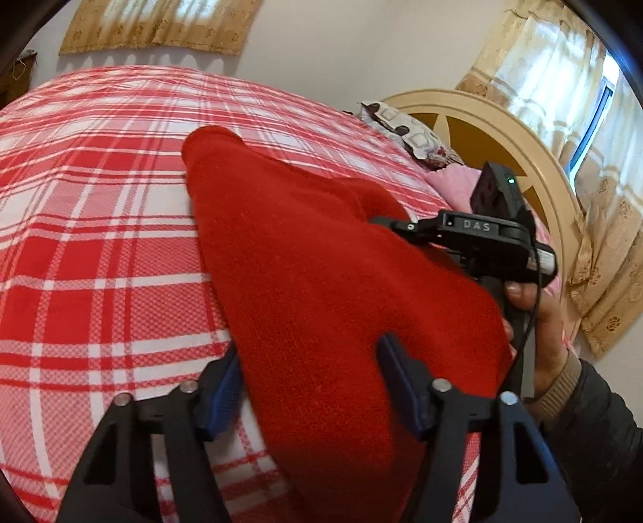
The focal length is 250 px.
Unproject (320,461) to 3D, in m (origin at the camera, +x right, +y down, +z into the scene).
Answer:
(0.002, 0.076, 0.079)

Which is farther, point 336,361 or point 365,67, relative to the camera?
point 365,67

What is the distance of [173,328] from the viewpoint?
0.351ft

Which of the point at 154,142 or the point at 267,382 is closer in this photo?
the point at 267,382

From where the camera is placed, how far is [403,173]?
1.868 feet

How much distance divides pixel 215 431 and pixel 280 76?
2130 millimetres

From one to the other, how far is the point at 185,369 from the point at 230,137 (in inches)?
7.42

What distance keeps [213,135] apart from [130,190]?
87mm

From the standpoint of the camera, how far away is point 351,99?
1610 millimetres

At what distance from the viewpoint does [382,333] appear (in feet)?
0.370

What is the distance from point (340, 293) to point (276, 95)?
913 millimetres

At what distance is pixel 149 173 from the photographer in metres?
0.169

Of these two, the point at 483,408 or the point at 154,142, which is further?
the point at 154,142

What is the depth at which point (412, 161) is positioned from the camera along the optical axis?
795 millimetres

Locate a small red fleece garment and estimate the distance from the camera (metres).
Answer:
[322, 282], 0.117 metres

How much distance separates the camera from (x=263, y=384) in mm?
95

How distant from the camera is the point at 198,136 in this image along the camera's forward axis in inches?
7.03

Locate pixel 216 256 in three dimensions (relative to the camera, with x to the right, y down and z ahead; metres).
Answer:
(-0.052, -0.009, 0.124)
